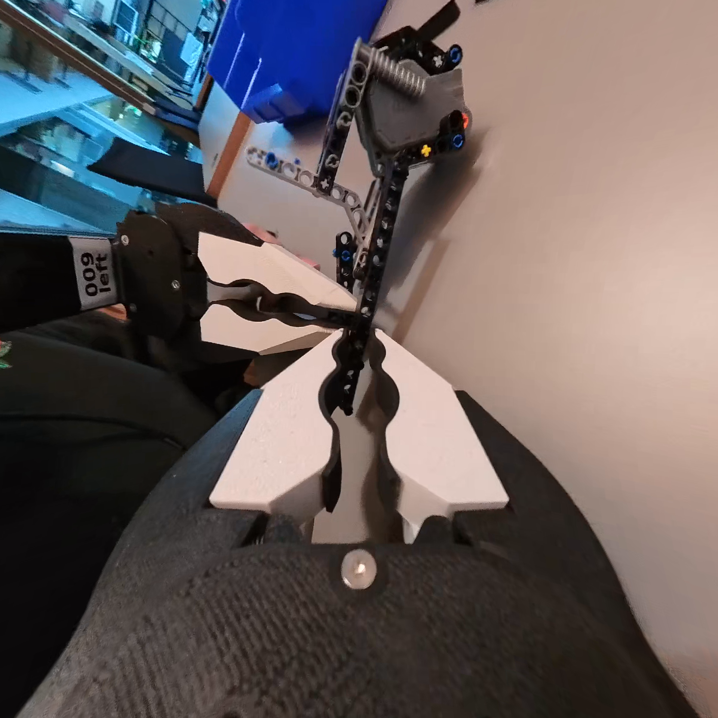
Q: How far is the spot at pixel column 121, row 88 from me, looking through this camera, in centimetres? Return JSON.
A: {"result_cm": 342.6}
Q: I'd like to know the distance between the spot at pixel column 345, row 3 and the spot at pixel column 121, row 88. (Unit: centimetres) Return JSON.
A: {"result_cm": 499.2}
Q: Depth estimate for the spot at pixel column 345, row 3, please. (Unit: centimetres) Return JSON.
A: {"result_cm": 26.3}
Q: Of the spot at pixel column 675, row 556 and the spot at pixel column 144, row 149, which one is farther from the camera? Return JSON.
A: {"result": "spot at pixel column 144, row 149"}
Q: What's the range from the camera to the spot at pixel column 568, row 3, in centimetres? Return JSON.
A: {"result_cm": 13.8}
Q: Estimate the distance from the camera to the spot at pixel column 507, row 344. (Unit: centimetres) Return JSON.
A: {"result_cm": 11.9}
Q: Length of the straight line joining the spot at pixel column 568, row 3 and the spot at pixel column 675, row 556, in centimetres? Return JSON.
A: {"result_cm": 22.1}
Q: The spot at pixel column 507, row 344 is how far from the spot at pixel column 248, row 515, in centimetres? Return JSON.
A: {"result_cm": 10.6}
